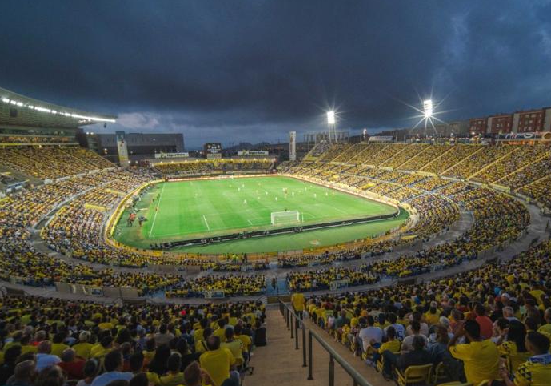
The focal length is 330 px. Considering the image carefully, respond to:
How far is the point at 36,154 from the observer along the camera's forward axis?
6439 centimetres

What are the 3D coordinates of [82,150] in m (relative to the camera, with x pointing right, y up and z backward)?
(-44.82, 9.09, -80.29)

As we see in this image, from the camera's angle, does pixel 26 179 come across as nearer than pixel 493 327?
No

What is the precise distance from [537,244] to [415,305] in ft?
59.8

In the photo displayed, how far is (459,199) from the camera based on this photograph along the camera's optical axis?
43489 mm

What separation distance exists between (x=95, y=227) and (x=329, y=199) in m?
34.3

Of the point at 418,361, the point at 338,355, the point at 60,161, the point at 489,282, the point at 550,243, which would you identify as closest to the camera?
the point at 338,355

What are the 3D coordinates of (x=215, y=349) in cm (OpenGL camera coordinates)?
(-108, -289, -592)

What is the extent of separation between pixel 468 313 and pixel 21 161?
2745 inches

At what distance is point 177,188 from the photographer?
239ft

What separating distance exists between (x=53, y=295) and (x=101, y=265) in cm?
641

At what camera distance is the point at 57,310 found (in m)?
13.3

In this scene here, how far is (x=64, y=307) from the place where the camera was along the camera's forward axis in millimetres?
14529

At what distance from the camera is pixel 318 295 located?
20217 mm

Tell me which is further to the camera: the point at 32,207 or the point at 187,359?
the point at 32,207

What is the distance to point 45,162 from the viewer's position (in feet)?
205

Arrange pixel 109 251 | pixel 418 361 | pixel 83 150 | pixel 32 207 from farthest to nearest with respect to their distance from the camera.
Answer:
pixel 83 150 → pixel 32 207 → pixel 109 251 → pixel 418 361

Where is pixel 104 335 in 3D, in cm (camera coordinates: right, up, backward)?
(-426, -363, -822)

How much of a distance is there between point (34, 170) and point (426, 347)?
66.1m

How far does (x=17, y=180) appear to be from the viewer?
162 ft

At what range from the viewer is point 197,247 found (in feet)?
114

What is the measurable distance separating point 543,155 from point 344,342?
167 ft

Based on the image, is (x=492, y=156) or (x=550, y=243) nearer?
(x=550, y=243)
